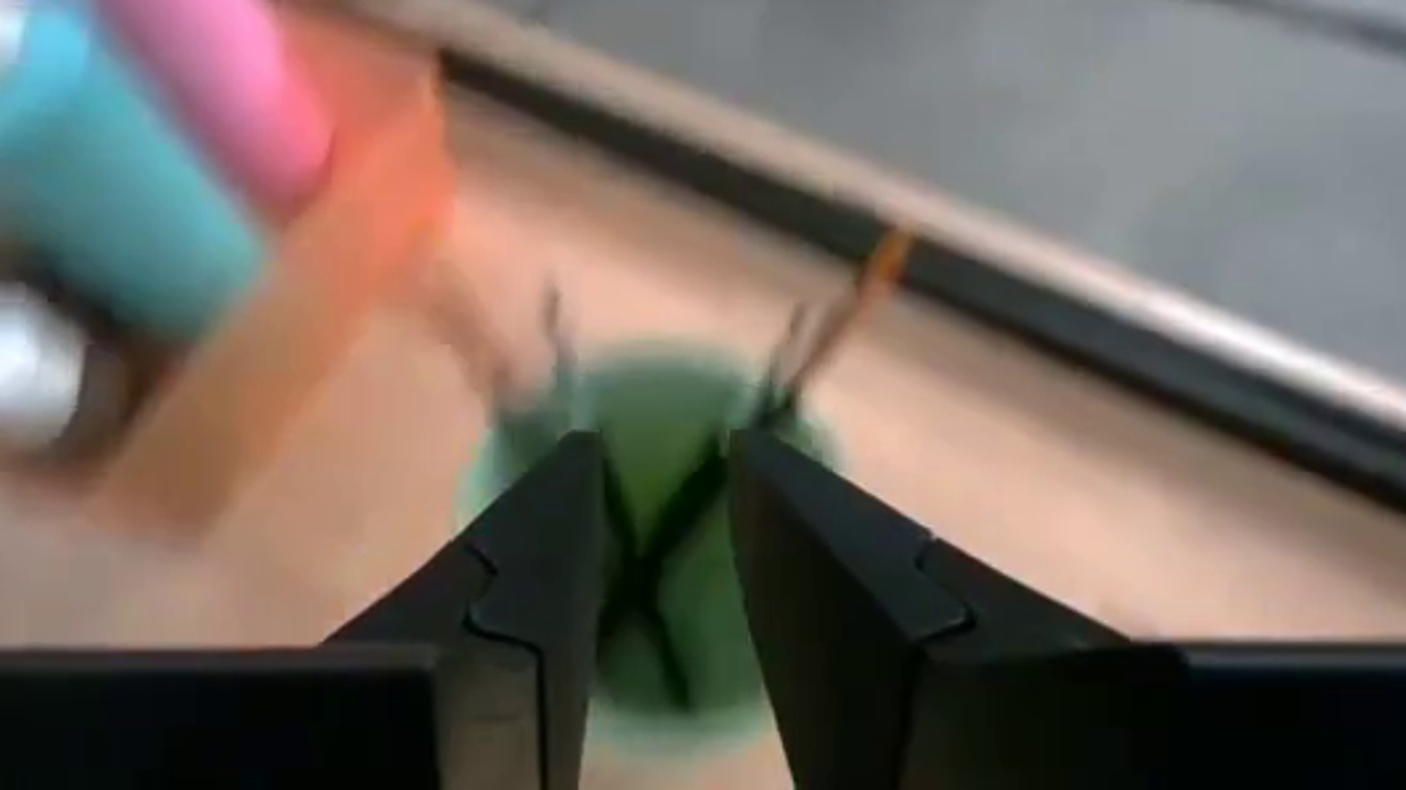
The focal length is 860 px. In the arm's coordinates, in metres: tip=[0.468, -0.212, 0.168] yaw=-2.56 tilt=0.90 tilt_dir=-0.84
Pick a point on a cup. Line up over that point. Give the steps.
Cup: pixel (669, 391)
Where the gripper would land: (730, 661)
Error right in the picture: about -0.005 m
Error up in the picture: about 0.043 m
Picture right, in the arm's axes = (cos(yaw), sin(yaw)) = (cos(-2.56), sin(-2.56)) = (-0.836, -0.549)
Picture up, in the arm's axes = (-sin(yaw), cos(yaw)) = (0.549, -0.836)
Move = error right * picture right + error up * picture up = -0.005 * (-0.836, -0.549) + 0.043 * (0.549, -0.836) = (0.028, -0.033) m
Goal = tip + move = (0.468, -0.212) + (0.028, -0.033) = (0.496, -0.245) m
Distance to move = sqrt(0.028^2 + (-0.033)^2) = 0.043 m
Already lined up (within 0.02 m)? 0.043 >= 0.02, so no
